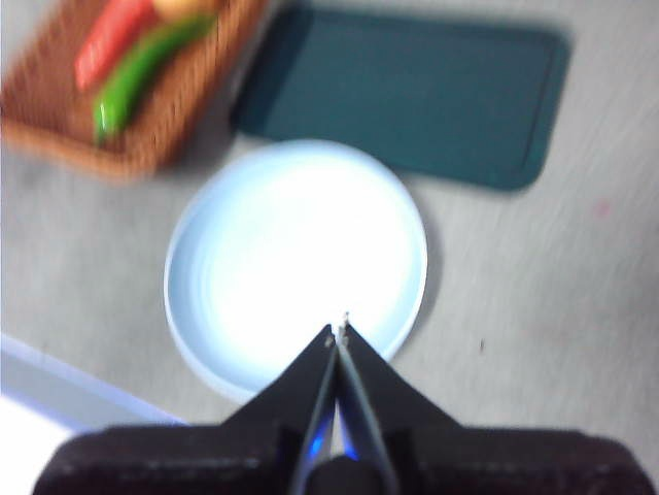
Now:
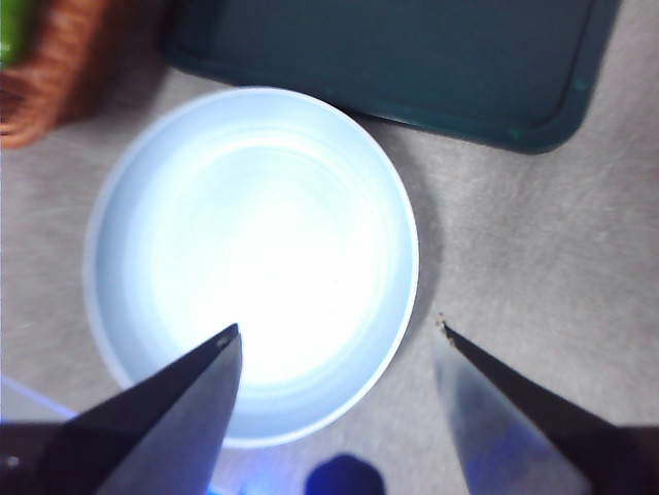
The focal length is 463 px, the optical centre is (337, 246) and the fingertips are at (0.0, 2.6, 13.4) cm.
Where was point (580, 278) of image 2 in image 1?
[545, 277]
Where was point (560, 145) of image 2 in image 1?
[527, 187]
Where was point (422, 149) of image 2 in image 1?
[428, 190]
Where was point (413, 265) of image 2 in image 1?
[422, 267]
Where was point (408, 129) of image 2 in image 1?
[418, 175]
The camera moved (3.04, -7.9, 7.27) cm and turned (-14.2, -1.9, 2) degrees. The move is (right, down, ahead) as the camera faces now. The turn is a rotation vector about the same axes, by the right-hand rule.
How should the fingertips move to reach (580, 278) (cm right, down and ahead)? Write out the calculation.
In image 1: (545, 277)
Lens distortion: small
Corrected for the turn = (545, 277) rotated by (14.2, 1.9, -2) degrees = (566, 153)
Shift in y = 153 − 278 = -125 px
Pixels from centre = 153 − 246 = -93 px
Depth = (focal length × move down − pixels from centre × move ahead) ÷ shift = (463 × (-7.9) − (-93) × 7.27) ÷ (-125) = (-3657.7 − (-676.11)) ÷ (-125) = -2981.59 ÷ (-125) = 23.9 cm
Right of the camera = (x − centre x) × depth ÷ focal length = (580 − 337) × 23.9 ÷ 463 = 12.5 cm
Down from the camera = (y − centre y) × depth ÷ focal length = (278 − 246) × 23.9 ÷ 463 = 1.7 cm
From the fingertips = (right, down, depth) − fingertips = (12.5, 1.7, 23.9) − (0.0, 2.6, 13.4) = (12.5, -0.9, 10.5) cm
Would closing now pinch that exact spot? no
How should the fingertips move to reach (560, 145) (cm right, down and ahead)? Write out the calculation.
In image 1: (527, 187)
Lens distortion: small
Corrected for the turn = (527, 187) rotated by (14.2, 1.9, -2) degrees = (555, 54)
Shift in y = 54 − 145 = -91 px
Pixels from centre = 54 − 246 = -192 px
Depth = (focal length × move down − pixels from centre × move ahead) ÷ shift = (463 × (-7.9) − (-192) × 7.27) ÷ (-91) = (-3657.7 − (-1395.84)) ÷ (-91) = -2261.86 ÷ (-91) = 24.9 cm
Right of the camera ≈ 11.8 cm
Down from the camera ≈ -5.3 cm
From the fingertips = (right, down, depth) − fingertips = (11.8, -5.3, 24.9) − (0.0, 2.6, 13.4) = (11.8, -7.9, 11.5) cm
Would closing now pinch that exact spot? no
